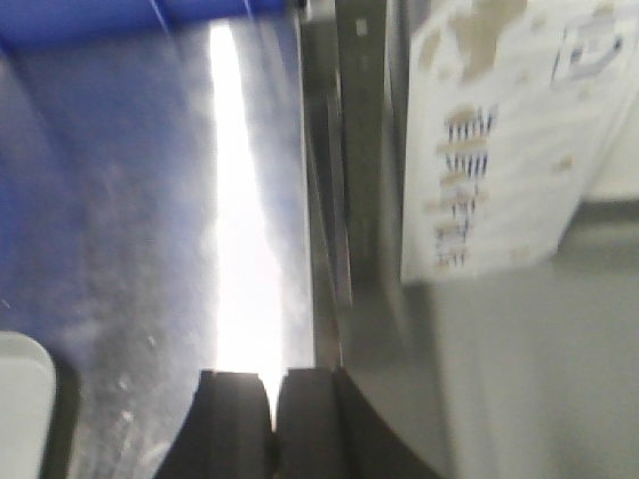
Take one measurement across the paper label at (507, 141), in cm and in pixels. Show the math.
Physical size ≈ 29.9 cm
Edge pixels: (406, 141), (607, 141)
Size in the image = 607 - 406 = 201 px
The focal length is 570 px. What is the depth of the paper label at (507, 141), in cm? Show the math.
Depth = focal length × physical size / size in the image = 570 × 29.9 / 201 = 84.8 cm
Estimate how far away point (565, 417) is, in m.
0.99
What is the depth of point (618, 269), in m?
1.09
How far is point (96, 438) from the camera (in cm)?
28.2
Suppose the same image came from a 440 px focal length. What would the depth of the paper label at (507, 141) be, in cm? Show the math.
Depth = focal length × physical size / size in the image = 440 × 29.9 / 201 = 65.5 cm
